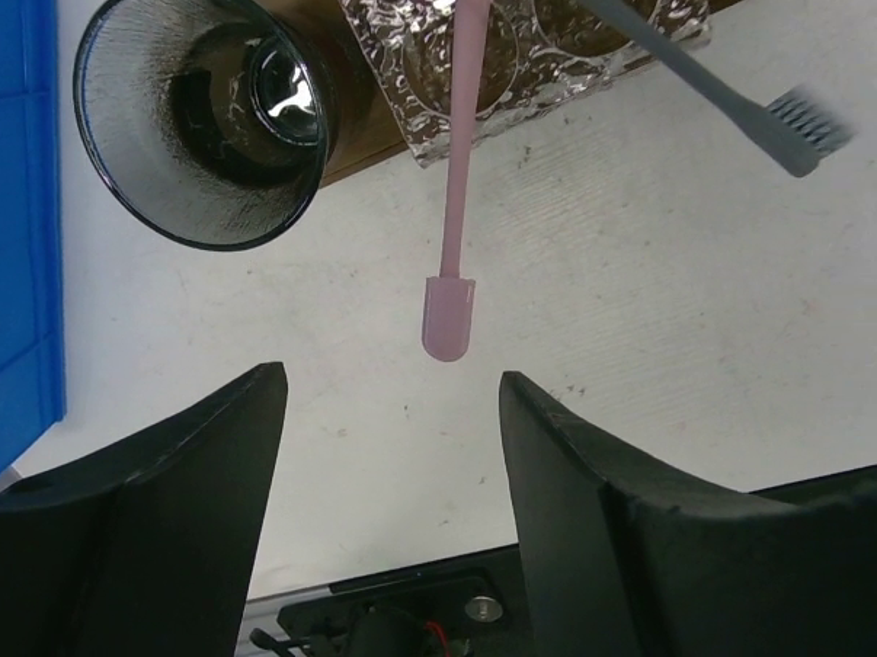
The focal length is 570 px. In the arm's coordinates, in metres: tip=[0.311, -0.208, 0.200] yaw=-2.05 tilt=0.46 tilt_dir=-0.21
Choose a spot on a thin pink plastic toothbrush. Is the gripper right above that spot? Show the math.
Thin pink plastic toothbrush: at (448, 292)
Going straight down, the gripper lands at: (449, 203)
Error right in the image ~ 0.012 m
Error up in the image ~ 0.010 m, after correcting for the viewing angle (in raw pixels, the point is below the landing spot)
Image right, in the arm's axes = (cos(yaw), sin(yaw)) = (cos(-2.05), sin(-2.05)) = (-0.461, -0.887)
Image up, in the arm's axes = (-sin(yaw), cos(yaw)) = (0.887, -0.461)
Move = error right * image right + error up * image up = 0.012 * (-0.461, -0.887) + 0.010 * (0.887, -0.461) = (0.003, -0.015) m
Goal = tip + move = (0.311, -0.208) + (0.003, -0.015) = (0.314, -0.223) m
Length of the move = sqrt(0.003**2 + (-0.015)**2) = 0.015 m
Lined up (within 0.02 m)? 0.015 < 0.02, so yes
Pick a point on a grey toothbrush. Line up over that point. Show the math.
Grey toothbrush: at (791, 130)
Going straight down, the gripper lands at: (449, 203)
Error right in the image ~ 0.097 m
Error up in the image ~ 0.061 m
Image right, in the arm's axes = (cos(yaw), sin(yaw)) = (cos(-2.05), sin(-2.05)) = (-0.461, -0.887)
Image up, in the arm's axes = (-sin(yaw), cos(yaw)) = (0.887, -0.461)
Move = error right * image right + error up * image up = 0.097 * (-0.461, -0.887) + 0.061 * (0.887, -0.461) = (0.009, -0.114) m
Goal = tip + move = (0.311, -0.208) + (0.009, -0.114) = (0.320, -0.322) m
Length of the move = sqrt(0.009**2 + (-0.114)**2) = 0.114 m
Lined up to begin with (within 0.02 m)? 0.114 >= 0.02, so no
